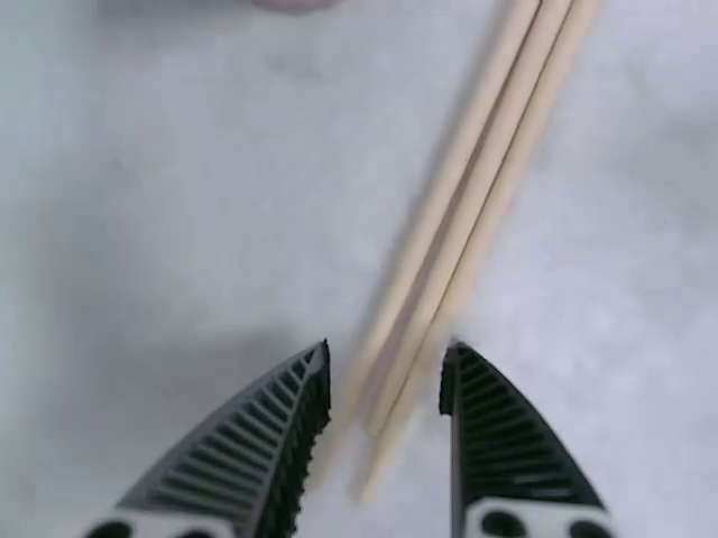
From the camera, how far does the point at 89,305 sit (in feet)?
0.455

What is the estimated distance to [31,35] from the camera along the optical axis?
12.2 centimetres

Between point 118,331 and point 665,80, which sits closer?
point 665,80

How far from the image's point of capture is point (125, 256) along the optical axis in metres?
0.134

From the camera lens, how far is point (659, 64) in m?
0.112

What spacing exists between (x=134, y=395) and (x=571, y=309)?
0.121 metres

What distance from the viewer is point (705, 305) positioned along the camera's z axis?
0.124m

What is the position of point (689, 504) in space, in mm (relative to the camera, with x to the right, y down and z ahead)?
(90, 64, 137)

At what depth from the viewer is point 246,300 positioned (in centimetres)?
13.4

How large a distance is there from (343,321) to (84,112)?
0.083 meters

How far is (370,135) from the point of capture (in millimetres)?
121

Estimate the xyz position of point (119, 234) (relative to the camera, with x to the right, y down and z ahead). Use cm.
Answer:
(-6.2, -0.9, 13.2)

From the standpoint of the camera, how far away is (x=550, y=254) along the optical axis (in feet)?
0.410

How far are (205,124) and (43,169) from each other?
0.148 ft

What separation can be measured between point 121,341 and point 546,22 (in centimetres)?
13.3

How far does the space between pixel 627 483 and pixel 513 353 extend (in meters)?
0.049

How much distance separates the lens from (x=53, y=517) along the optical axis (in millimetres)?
159

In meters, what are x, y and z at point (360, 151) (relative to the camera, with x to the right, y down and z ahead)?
(0.001, -0.029, 0.122)

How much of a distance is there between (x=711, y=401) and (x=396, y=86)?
0.369 ft
